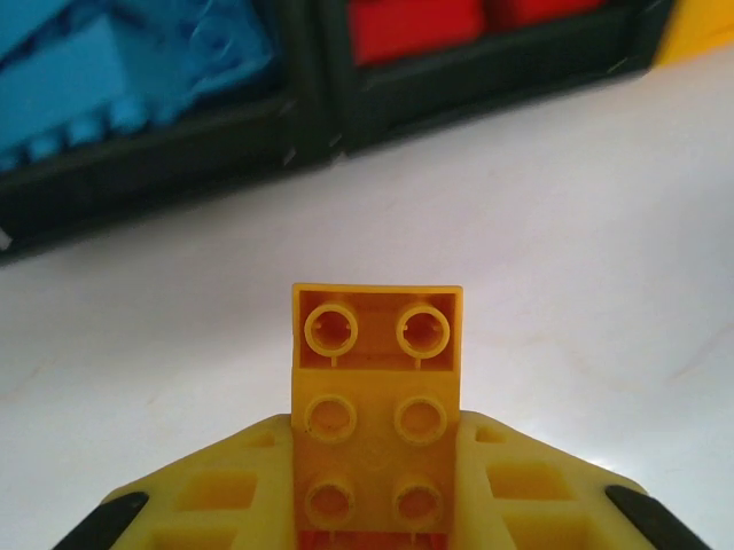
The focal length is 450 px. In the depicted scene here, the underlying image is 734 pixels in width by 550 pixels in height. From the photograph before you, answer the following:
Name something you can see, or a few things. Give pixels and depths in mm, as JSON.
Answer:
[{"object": "yellow lego", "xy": [376, 377], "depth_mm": 80}]

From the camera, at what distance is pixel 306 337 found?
7.9 centimetres

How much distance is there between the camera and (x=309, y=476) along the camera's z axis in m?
0.080

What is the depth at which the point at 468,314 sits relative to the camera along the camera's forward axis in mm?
181

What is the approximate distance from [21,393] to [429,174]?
0.175 metres

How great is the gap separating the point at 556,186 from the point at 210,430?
0.170 m

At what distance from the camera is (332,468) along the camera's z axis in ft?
0.262

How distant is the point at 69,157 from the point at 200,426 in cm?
10.2

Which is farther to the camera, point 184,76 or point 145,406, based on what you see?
point 145,406

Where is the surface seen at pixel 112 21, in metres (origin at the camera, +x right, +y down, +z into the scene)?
(-0.070, -0.070, 0.123)

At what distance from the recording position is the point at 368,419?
80 millimetres

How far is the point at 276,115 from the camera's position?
5.14 inches

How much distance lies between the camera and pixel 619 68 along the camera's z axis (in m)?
0.157

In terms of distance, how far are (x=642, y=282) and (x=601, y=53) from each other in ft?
0.311

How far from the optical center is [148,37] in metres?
0.135

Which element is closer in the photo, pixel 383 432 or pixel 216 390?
pixel 383 432

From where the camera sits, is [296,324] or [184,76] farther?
[184,76]

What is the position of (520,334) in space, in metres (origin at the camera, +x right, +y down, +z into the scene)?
(0.062, 0.024, 0.183)
